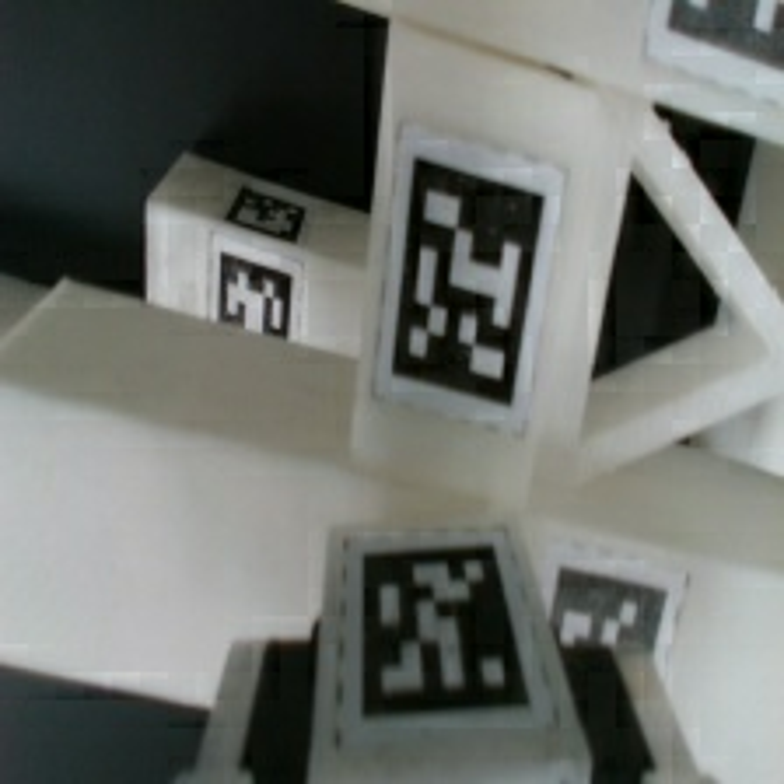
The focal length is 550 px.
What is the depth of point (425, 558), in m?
0.08
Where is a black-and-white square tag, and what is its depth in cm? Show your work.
Location: (470, 225)
Edges: (388, 268), (544, 292)
Apparent size = √((544 - 388)² + (292 - 268)²) = 158 px
Physical size ≈ 2.5 cm
Distance from the camera = focal length · physical size / apparent size = 550 · 2.5 / 158 = 8.7 cm
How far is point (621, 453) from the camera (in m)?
0.10
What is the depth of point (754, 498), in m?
0.12
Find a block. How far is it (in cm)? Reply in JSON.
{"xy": [229, 246], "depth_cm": 15.5}
